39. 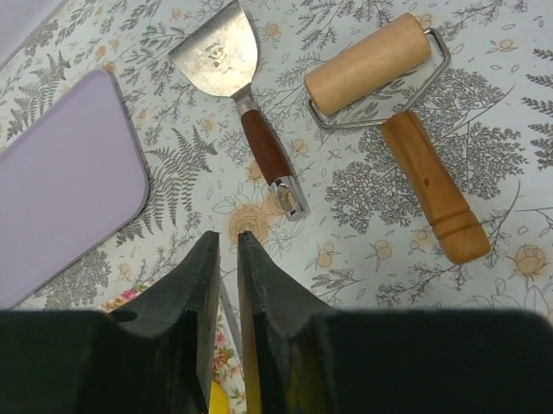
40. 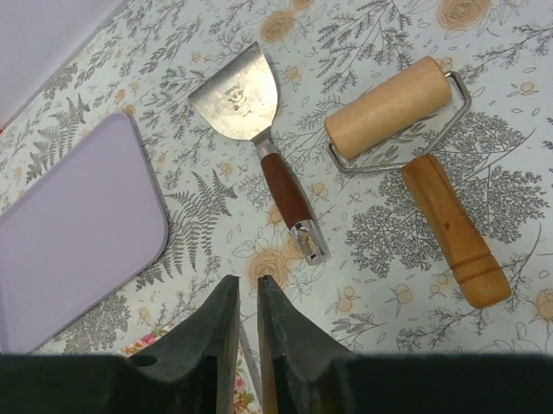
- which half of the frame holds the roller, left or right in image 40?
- Right
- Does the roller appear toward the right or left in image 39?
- Right
